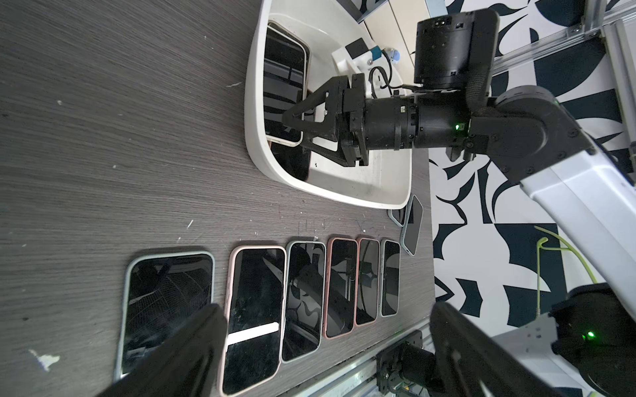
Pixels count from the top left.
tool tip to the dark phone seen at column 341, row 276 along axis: 22.2 centimeters
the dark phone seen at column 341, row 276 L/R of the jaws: right
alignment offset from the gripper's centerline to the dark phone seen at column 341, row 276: right by 3.2 centimeters, then down by 21.2 centimeters
